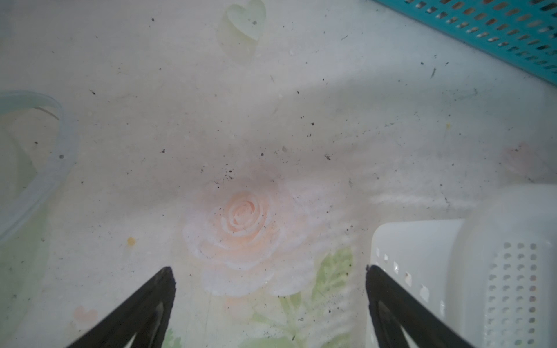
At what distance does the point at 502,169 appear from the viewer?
0.197 metres

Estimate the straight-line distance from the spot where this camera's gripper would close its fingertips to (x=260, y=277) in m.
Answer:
0.078

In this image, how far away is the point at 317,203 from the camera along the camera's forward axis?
0.563 ft

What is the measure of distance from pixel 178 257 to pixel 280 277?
0.278 ft

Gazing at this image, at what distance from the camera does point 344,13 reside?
18.0cm

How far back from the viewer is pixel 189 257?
0.515 feet

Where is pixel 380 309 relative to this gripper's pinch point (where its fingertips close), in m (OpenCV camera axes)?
(0.048, 0.007, -0.009)

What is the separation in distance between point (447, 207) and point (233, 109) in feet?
0.718

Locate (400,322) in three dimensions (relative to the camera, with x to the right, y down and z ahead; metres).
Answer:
(0.047, 0.053, 0.072)

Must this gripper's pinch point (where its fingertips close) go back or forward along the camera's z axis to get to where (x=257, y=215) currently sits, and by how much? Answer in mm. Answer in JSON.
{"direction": "forward", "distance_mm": 71}

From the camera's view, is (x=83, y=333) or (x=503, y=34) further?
(x=503, y=34)

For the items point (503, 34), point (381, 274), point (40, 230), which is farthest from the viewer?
point (503, 34)

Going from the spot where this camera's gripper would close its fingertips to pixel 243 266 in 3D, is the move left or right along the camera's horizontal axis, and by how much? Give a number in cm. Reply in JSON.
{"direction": "left", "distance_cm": 2.3}

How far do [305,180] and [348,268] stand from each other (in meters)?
0.083

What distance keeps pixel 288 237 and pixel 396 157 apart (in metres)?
0.122

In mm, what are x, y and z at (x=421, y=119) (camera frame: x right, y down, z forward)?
(144, -43, 187)

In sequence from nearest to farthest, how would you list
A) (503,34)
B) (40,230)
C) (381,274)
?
(381,274) → (40,230) → (503,34)

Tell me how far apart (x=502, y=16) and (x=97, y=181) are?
348 mm

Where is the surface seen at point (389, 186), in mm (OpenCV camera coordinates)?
(109, 16, 181)

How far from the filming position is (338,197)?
0.174m

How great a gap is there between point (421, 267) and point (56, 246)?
30.5cm

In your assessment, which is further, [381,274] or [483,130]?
[483,130]

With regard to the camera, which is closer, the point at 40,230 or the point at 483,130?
the point at 40,230

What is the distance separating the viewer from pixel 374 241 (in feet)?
0.583

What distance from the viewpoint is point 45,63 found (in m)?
0.148

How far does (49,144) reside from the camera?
14.6 centimetres

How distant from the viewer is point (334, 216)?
173mm
